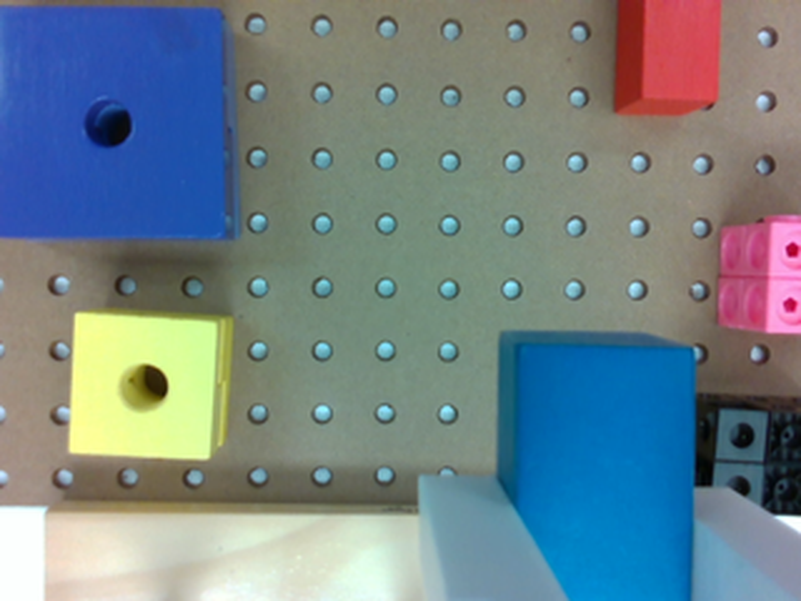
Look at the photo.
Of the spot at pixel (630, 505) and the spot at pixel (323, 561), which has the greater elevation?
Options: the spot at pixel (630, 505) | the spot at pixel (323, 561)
the spot at pixel (630, 505)
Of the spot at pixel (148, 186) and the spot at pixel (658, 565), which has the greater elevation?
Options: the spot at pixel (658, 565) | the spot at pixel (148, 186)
the spot at pixel (658, 565)
